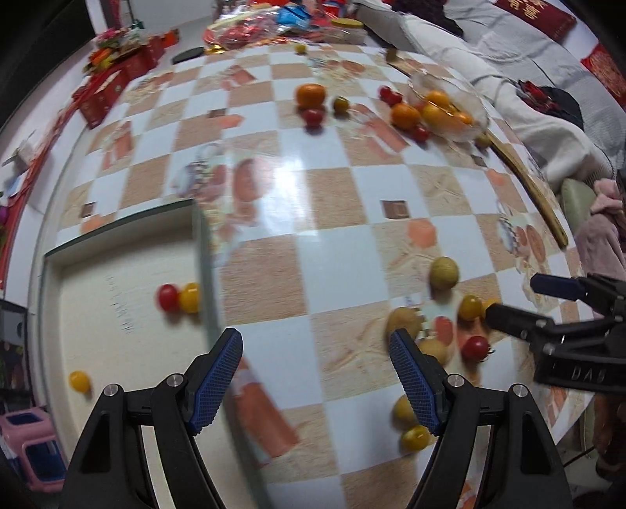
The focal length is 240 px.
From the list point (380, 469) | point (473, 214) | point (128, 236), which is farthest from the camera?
point (473, 214)

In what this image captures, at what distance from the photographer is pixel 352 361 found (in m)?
0.16

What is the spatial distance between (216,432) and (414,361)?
5.83 inches

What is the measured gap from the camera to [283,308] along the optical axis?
17.4 centimetres

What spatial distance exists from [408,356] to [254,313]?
0.12 meters

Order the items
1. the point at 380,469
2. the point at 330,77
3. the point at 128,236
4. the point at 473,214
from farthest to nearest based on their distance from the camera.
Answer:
the point at 330,77
the point at 473,214
the point at 128,236
the point at 380,469

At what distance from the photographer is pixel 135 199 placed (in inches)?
7.75

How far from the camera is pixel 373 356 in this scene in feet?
0.54

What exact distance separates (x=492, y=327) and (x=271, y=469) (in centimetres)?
18.9

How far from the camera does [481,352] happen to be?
0.15m

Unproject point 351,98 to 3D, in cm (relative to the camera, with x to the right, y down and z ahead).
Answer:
(4.9, -22.4, 26.2)

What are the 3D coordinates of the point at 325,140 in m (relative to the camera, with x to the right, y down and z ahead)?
(0.011, -0.134, 0.231)

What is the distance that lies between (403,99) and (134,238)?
35.8cm

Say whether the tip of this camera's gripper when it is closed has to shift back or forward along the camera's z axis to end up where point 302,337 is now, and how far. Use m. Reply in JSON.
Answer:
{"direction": "forward", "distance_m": 0.037}

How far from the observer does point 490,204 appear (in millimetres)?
223

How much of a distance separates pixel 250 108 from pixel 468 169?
0.923 feet

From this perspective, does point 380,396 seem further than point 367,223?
No

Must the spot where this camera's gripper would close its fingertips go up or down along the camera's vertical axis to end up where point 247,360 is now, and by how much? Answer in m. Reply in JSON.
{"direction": "down", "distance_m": 0.032}

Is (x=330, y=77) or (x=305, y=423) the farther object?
(x=330, y=77)

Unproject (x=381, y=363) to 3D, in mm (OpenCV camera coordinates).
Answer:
(49, 71, 164)

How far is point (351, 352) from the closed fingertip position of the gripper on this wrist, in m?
0.05

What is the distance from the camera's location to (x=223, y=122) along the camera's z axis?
236 mm

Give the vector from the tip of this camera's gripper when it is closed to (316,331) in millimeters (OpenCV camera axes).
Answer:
(1, 11, 39)

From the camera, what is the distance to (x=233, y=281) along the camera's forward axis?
0.583ft

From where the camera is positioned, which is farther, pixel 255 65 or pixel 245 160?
pixel 255 65

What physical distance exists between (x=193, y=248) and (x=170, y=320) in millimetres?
62

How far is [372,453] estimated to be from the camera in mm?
140
